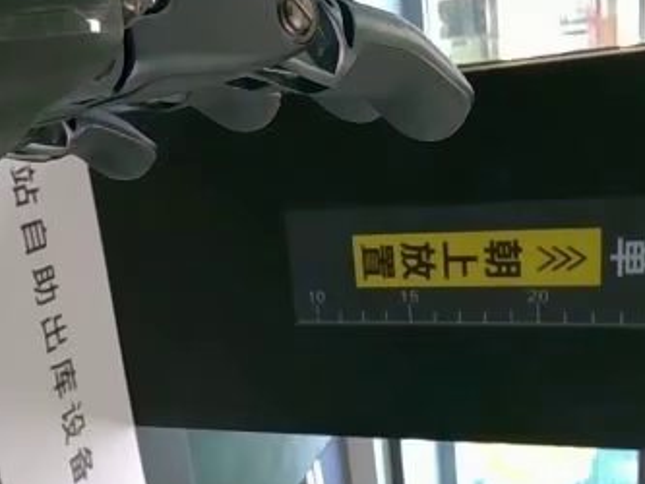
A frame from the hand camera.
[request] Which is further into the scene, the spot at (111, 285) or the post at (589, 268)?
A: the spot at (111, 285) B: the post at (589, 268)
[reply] A
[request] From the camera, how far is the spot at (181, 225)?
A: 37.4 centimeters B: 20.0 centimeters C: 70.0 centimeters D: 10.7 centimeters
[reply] A
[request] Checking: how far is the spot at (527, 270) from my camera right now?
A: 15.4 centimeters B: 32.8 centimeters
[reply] B
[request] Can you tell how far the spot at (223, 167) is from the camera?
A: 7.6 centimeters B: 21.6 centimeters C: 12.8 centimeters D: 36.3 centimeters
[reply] D
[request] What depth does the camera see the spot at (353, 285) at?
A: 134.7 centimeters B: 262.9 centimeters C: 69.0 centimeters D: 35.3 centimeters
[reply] D
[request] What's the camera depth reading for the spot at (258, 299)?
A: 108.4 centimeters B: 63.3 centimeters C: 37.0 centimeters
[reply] C
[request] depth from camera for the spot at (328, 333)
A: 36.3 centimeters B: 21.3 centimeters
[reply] A
